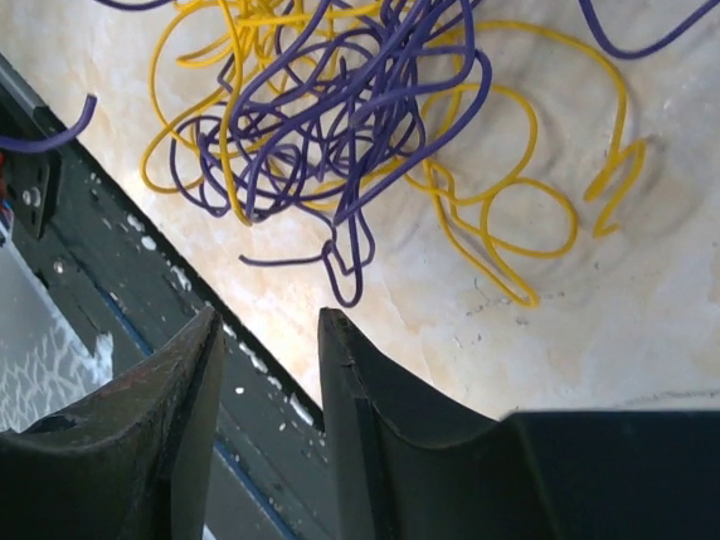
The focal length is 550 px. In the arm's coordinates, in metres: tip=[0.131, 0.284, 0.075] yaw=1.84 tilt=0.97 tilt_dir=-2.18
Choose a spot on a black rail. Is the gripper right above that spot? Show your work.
Black rail: at (132, 252)
Going straight down, the gripper lands at: (399, 274)
Gap right in the picture ≈ -0.175 m
Gap up in the picture ≈ -0.018 m (as if seen from straight overhead; perspective puts the point's pixel above the landing spot)
Picture right, in the arm's axes = (cos(yaw), sin(yaw)) = (cos(1.84), sin(1.84)) = (-0.266, 0.964)
Picture up, in the arm's axes = (-sin(yaw), cos(yaw)) = (-0.964, -0.266)
Move = gap right × picture right + gap up × picture up = -0.175 × (-0.266, 0.964) + (-0.018) × (-0.964, -0.266) = (0.064, -0.164) m
Goal = tip + move = (0.131, 0.284) + (0.064, -0.164) = (0.195, 0.120) m
Distance to move = √(0.064² + (-0.164)²) = 0.176 m
Lined up (within 0.02 m)? 0.176 ≥ 0.02, so no
